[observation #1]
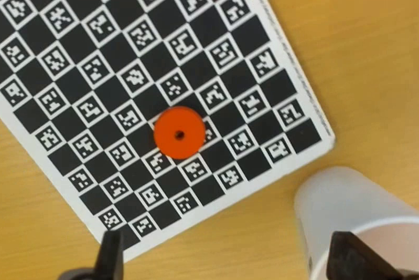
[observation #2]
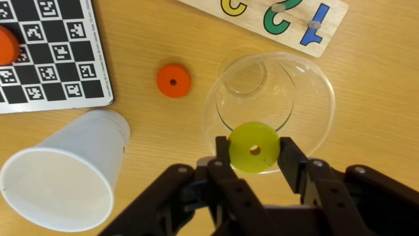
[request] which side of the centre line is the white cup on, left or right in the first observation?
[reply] right
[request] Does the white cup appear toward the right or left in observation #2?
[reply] left
